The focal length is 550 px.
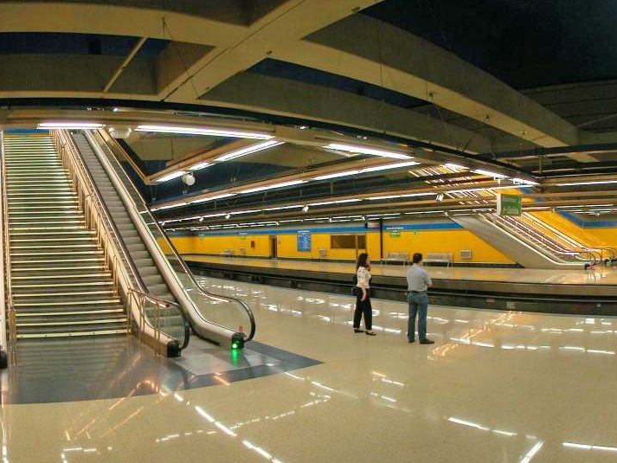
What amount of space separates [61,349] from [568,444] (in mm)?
6583

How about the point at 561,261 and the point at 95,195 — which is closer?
the point at 95,195

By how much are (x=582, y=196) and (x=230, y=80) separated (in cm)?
1149

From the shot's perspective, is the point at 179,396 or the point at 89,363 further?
the point at 89,363

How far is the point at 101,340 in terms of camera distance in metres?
8.46

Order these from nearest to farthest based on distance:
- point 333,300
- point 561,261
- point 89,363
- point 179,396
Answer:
point 179,396, point 89,363, point 333,300, point 561,261

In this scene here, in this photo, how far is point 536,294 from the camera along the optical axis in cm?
1384

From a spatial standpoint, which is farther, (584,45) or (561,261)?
(561,261)

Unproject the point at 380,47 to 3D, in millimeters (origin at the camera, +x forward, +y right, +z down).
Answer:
(5677, 730, -1882)

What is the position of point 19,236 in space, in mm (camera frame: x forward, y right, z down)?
(11342, -5986, 108)

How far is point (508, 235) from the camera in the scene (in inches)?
833

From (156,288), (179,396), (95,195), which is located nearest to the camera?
(179,396)

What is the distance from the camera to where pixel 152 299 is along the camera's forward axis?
26.6ft

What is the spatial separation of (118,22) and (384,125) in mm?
5303

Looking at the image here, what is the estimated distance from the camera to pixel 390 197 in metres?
17.4

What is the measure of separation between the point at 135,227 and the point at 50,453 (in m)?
8.52

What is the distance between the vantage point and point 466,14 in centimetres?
743

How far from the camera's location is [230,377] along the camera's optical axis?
6.22 m

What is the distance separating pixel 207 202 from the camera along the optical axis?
24.7m

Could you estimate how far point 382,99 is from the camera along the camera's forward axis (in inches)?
358

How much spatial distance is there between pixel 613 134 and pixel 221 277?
22.5 metres

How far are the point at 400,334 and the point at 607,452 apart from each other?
518 cm

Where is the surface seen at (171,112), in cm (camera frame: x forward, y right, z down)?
(469, -116, -102)
